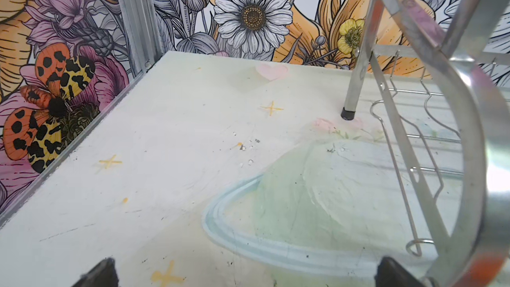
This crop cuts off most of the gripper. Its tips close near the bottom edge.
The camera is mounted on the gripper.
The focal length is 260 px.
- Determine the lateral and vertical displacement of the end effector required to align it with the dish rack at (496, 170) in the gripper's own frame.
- To point right at the dish rack, I need to shift 0.084 meters to the right and 0.036 meters up.
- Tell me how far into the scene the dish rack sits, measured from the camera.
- Relative to the camera, the dish rack sits at a depth of 0.088 meters.
